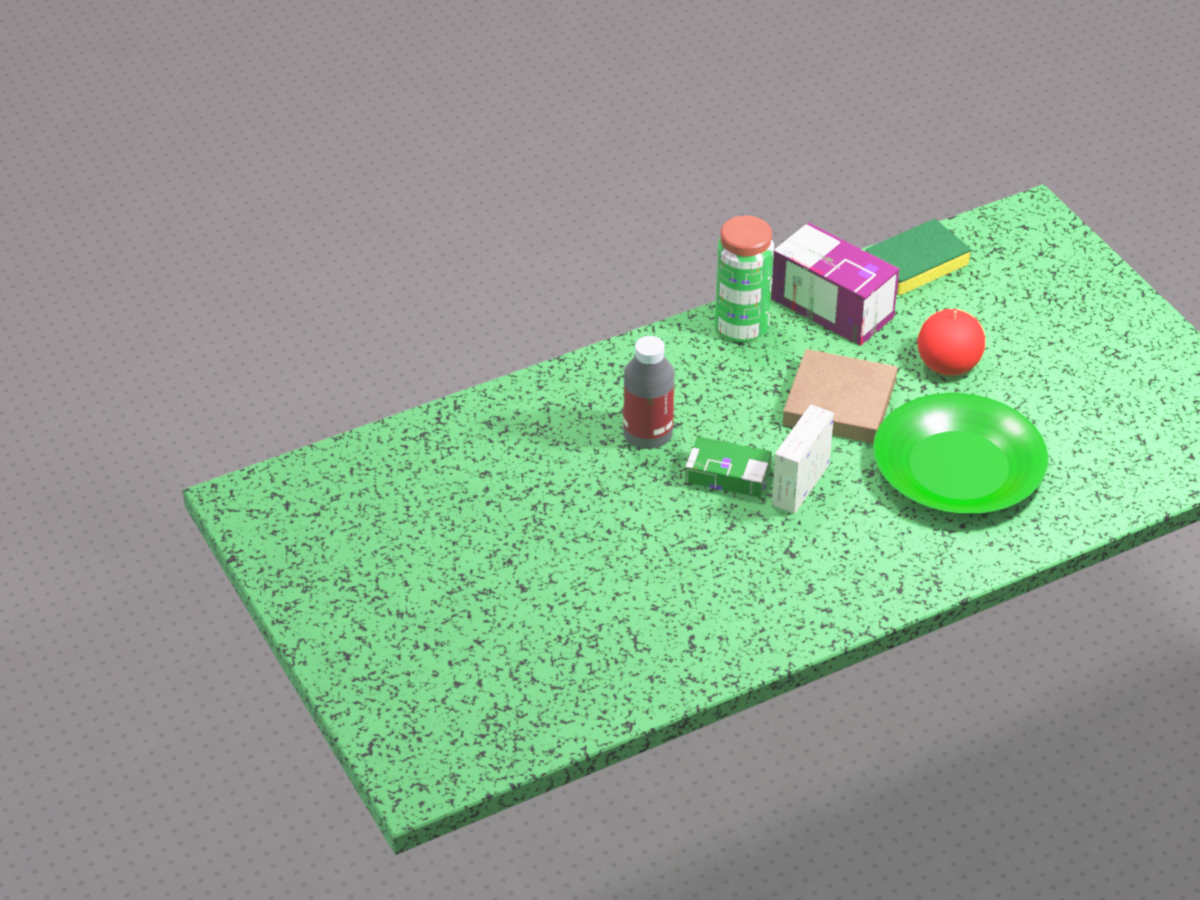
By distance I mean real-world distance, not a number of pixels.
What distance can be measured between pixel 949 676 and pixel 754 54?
1.461 metres

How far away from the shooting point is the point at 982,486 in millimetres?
2914

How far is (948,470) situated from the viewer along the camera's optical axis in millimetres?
2932

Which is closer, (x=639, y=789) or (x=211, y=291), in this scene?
(x=639, y=789)

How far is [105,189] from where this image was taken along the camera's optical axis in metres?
4.487

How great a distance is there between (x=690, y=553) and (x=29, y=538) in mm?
1400

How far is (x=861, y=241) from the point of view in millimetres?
4397

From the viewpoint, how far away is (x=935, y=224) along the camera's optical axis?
3201 millimetres

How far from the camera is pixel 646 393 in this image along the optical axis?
2903 millimetres

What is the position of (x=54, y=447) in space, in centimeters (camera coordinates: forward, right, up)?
(404.4, -81.0, 0.4)

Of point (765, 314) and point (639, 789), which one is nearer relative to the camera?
point (765, 314)

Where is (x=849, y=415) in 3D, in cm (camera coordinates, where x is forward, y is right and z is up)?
(296.6, 27.2, 3.8)

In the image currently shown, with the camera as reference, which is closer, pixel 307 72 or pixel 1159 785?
pixel 1159 785

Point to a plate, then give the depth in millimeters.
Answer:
(961, 452), 2952 millimeters

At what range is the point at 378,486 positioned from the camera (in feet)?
9.570

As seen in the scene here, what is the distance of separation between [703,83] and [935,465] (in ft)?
6.207

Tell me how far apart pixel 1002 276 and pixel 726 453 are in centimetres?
46.5

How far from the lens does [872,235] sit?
4408 millimetres
